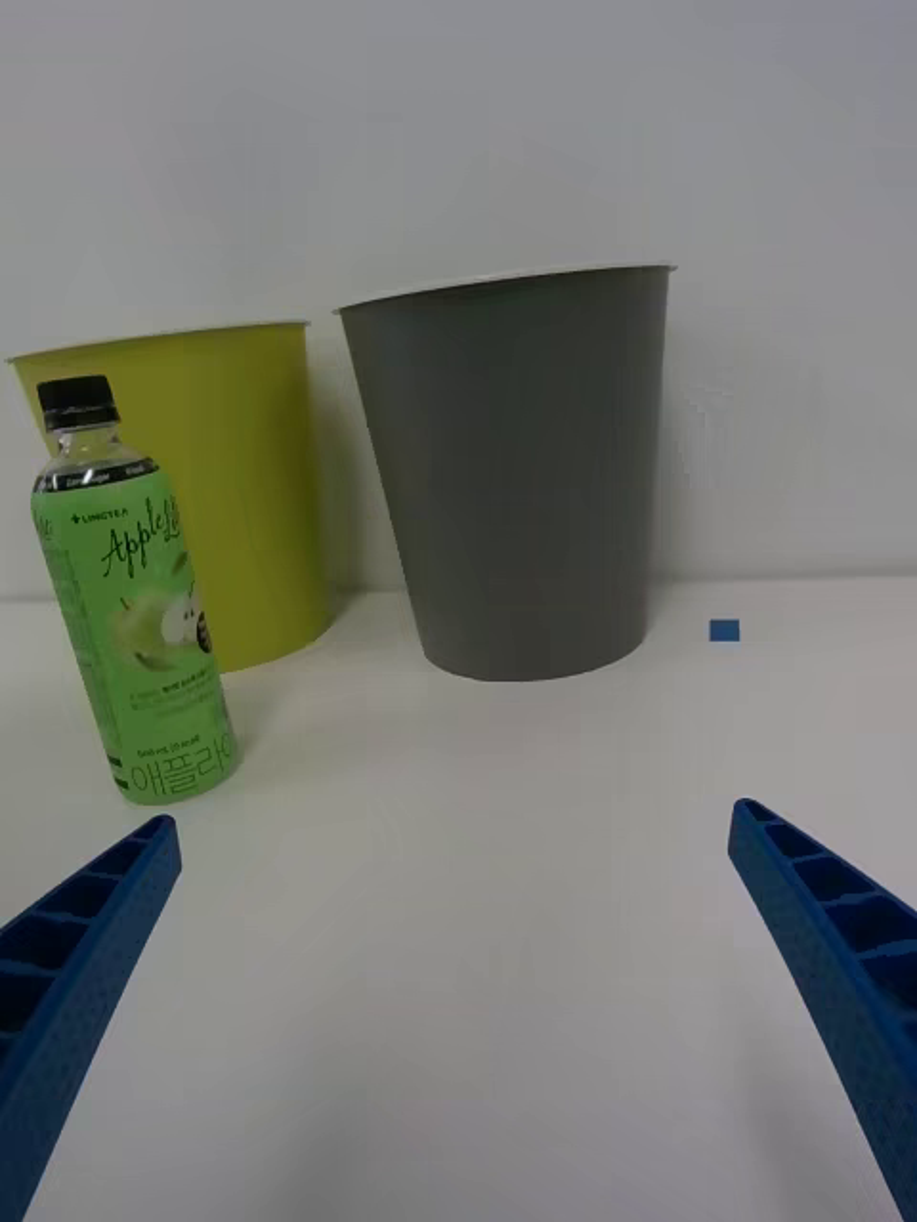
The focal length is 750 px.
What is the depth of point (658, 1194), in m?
0.183
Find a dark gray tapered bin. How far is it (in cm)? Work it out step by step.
Location: (516, 461)
Opposite edges: (504, 278), (548, 677)
Span in the image = √((548 − 504)² + (677 − 278)²) = 401 px
Real span ≈ 22.8 cm
Depth = focal length × real span / span in the image = 750 × 22.8 / 401 = 42.6 cm
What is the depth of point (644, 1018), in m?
0.230
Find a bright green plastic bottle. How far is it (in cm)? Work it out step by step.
Location: (123, 575)
Opposite edges: (65, 380), (191, 795)
Span in the image = √((191 − 65)² + (795 − 380)²) = 434 px
Real span ≈ 20.5 cm
Depth = focal length × real span / span in the image = 750 × 20.5 / 434 = 35.4 cm
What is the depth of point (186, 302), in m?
0.606
